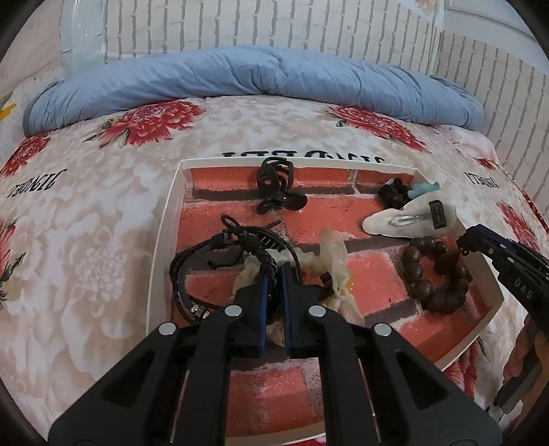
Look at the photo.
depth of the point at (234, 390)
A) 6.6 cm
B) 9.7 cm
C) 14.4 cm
B)
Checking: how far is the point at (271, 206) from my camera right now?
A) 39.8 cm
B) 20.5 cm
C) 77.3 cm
B)
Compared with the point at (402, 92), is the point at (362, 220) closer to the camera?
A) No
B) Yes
B)
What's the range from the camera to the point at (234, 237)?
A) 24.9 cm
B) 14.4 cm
B)
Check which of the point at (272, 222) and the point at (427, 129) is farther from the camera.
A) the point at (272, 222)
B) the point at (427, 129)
B)
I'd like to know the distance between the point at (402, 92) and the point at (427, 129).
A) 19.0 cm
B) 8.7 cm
A)
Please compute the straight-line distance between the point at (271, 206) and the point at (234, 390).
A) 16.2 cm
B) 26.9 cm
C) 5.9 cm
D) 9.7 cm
A)
